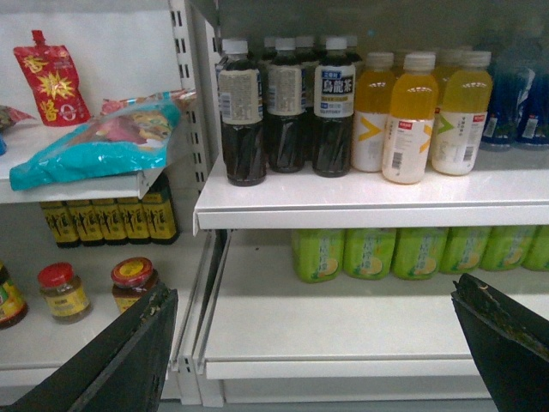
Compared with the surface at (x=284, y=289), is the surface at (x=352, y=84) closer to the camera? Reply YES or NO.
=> YES
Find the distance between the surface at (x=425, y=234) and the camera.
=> 66.5 cm
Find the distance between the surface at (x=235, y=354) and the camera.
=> 59.0 cm
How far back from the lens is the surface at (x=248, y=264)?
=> 79.2 cm
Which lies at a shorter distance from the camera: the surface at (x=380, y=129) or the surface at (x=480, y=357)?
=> the surface at (x=480, y=357)
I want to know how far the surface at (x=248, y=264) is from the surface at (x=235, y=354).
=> 23.7 cm
